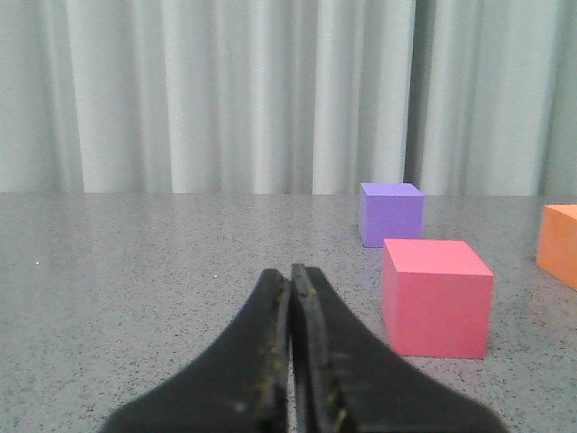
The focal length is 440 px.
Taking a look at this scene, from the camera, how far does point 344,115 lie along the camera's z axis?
0.707 meters

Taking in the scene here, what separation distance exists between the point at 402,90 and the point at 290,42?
0.621 ft

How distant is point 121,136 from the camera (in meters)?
0.733

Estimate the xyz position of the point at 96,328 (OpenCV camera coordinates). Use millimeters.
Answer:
(-142, 98, 329)

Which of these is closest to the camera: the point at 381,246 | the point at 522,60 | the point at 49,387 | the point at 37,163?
the point at 49,387

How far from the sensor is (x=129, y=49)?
0.708 meters

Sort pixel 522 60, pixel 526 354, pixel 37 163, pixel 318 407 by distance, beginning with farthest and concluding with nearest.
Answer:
pixel 37 163 → pixel 522 60 → pixel 526 354 → pixel 318 407

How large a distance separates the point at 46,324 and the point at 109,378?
9.7cm

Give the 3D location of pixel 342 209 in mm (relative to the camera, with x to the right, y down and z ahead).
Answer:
(76, 19, 633)

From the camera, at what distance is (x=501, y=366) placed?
286 millimetres

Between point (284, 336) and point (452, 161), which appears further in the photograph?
point (452, 161)

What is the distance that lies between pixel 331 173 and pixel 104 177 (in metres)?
0.375

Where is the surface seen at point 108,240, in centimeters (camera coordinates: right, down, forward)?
(-20.9, 5.1, 51.5)

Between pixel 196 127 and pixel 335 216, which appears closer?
pixel 335 216

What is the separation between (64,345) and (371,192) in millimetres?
321

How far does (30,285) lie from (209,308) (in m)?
0.174

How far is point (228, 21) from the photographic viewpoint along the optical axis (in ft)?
2.249

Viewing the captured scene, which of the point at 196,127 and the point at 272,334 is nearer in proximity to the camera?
the point at 272,334

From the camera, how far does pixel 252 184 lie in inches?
28.95

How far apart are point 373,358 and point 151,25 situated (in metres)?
0.719

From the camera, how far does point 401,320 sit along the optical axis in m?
0.292

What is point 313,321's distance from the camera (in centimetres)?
8.9

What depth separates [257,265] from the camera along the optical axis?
0.441 meters
